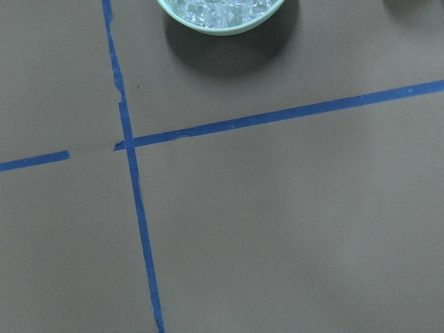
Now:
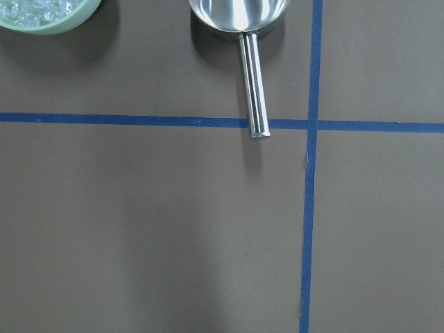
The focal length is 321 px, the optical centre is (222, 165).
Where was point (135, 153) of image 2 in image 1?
[342, 140]
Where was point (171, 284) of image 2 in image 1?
[409, 274]
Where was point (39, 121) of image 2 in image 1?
[232, 127]
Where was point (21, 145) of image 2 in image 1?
[218, 156]
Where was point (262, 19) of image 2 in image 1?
out of view
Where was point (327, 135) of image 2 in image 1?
out of view
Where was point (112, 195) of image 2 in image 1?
[324, 190]
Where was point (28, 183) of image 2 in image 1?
[232, 193]
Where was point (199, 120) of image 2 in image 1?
[409, 89]
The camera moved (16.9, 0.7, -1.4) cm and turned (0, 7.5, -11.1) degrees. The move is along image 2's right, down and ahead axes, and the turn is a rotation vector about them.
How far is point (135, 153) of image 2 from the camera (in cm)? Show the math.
In image 1: (342, 140)
Lens distortion: small
Without the rotation = (342, 140) rotated by (0, -7.5, 11.1) degrees = (299, 160)
Disparity in x = 299 - 135 = 164 px
Pixels from centre = 299 - 222 = 77 px
Depth = (focal length * move right - pixels from centre * move ahead) / disparity = (321 * 16.9 - 77 * (-1.4)) / 164 = (5424.9 - (-107.8)) / 164 = 5532.7 / 164 = 33.7 cm
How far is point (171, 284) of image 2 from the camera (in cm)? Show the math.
In image 1: (409, 274)
Lens distortion: small
Without the rotation = (409, 274) rotated by (0, -7.5, 11.1) degrees = (334, 296)
Disparity in x = 334 - 171 = 163 px
Pixels from centre = 334 - 222 = 112 px
Depth = (focal length * move right - pixels from centre * move ahead) / disparity = (321 * 16.9 - 112 * (-1.4)) / 163 = (5424.9 - (-156.8)) / 163 = 5581.7 / 163 = 34.2 cm
